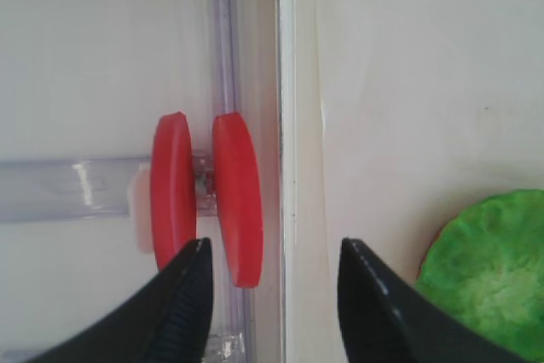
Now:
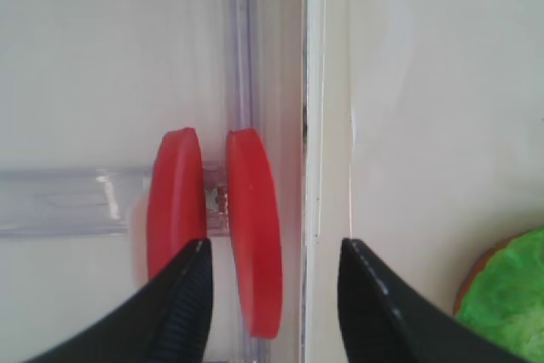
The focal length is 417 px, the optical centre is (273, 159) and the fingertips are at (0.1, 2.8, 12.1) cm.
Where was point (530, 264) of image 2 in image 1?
[478, 232]
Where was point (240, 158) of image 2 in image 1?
[226, 139]
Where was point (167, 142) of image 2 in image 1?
[163, 124]
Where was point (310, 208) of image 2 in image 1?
[288, 190]
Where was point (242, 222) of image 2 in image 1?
[229, 196]
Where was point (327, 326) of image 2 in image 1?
[306, 289]
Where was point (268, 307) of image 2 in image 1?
[250, 263]
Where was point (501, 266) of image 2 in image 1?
[453, 234]
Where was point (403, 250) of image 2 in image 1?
[370, 223]
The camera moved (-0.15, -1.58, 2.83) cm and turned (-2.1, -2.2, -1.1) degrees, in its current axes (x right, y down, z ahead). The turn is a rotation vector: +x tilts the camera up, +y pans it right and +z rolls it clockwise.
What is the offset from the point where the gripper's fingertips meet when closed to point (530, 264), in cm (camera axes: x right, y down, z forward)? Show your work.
Same point in image 1: (478, 232)
Lens distortion: small
Corrected for the turn = (478, 232) rotated by (2.1, 2.2, 1.1) degrees = (496, 222)
Parallax in y = 222 - 264 = -42 px
Pixels from centre = 222 - 159 = 63 px
Depth = (focal length * move down - pixels from centre * move ahead) / parallax = (417 * (-1.58) - 63 * 2.83) / (-42) = (-658.86 - 178.29) / (-42) = -837.15 / (-42) = 19.9 cm
Right of the camera ≈ 12.1 cm
Down from the camera ≈ 5.0 cm
Offset = (right, down, depth) - fingertips = (12.1, 5.0, 19.9) - (0.1, 2.8, 12.1) = (12.0, 2.2, 7.8) cm
Between the fingers? no
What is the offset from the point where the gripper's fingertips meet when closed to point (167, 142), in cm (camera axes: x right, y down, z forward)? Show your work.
Same point in image 1: (163, 124)
Lens distortion: small
Corrected for the turn = (163, 124) rotated by (2.1, 2.2, 1.1) degrees = (180, 107)
Parallax in y = 107 - 142 = -35 px
Pixels from centre = 107 - 159 = -52 px
Depth = (focal length * move down - pixels from centre * move ahead) / parallax = (417 * (-1.58) - (-52) * 2.83) / (-35) = (-658.86 - (-147.16)) / (-35) = -511.7 / (-35) = 14.6 cm
Right of the camera = (x - centre x) * depth / focal length = (167 - 273) * 14.6 / 417 = -3.7 cm
Down from the camera = (y - centre y) * depth / focal length = (142 - 159) * 14.6 / 417 = -0.6 cm
Offset = (right, down, depth) - fingertips = (-3.7, -0.6, 14.6) - (0.1, 2.8, 12.1) = (-3.8, -3.4, 2.5) cm
Between the fingers? no
